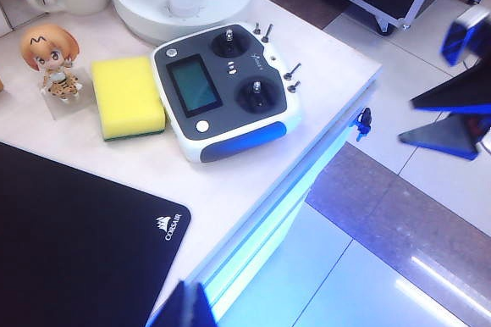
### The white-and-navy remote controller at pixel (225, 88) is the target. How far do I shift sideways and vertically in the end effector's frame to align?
0.1 in right, 3.4 in down

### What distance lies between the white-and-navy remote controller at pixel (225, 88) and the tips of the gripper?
approx. 14.0 in

